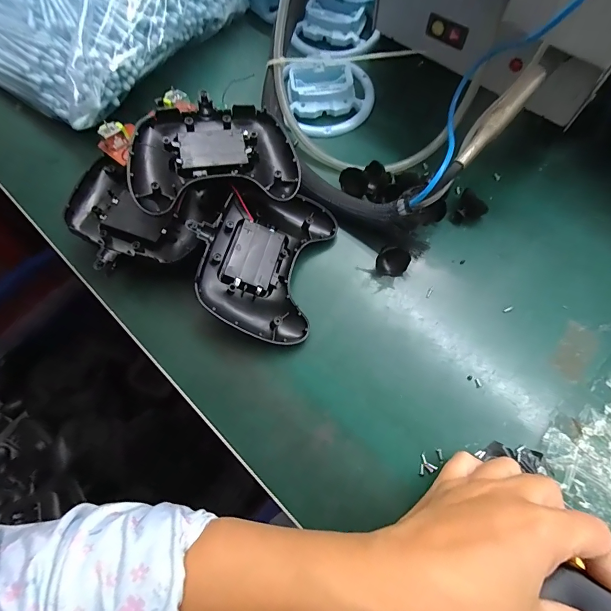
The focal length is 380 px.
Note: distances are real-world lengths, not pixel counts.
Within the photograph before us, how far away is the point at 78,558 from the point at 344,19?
495mm

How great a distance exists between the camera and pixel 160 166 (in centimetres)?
28.6

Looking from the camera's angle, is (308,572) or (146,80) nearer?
(308,572)

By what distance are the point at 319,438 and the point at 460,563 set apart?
11.7 centimetres

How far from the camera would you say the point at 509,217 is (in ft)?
1.078

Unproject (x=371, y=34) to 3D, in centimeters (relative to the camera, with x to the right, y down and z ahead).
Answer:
(7.2, -29.7, 41.6)

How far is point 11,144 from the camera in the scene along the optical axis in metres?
0.372

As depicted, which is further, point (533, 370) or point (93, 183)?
point (93, 183)

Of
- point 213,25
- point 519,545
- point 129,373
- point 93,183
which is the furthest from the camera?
point 129,373

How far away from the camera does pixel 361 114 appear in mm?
373

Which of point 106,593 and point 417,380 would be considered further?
point 417,380

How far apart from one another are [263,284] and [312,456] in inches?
5.02

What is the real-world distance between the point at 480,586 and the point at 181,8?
486 mm

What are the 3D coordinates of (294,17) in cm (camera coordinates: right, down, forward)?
(-1.0, -26.1, 34.5)

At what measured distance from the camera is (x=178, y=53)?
15.47 inches

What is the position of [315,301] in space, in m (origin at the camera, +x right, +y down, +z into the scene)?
(0.008, -0.003, 0.299)

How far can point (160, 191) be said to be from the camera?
28.2 cm

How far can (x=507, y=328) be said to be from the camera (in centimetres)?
28.8

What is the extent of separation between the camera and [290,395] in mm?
274

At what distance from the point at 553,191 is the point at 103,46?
0.423 m

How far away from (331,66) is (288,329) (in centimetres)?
27.1

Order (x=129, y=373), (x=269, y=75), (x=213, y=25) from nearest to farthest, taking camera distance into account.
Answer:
(x=269, y=75) < (x=213, y=25) < (x=129, y=373)

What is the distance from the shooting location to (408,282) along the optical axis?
0.304 metres
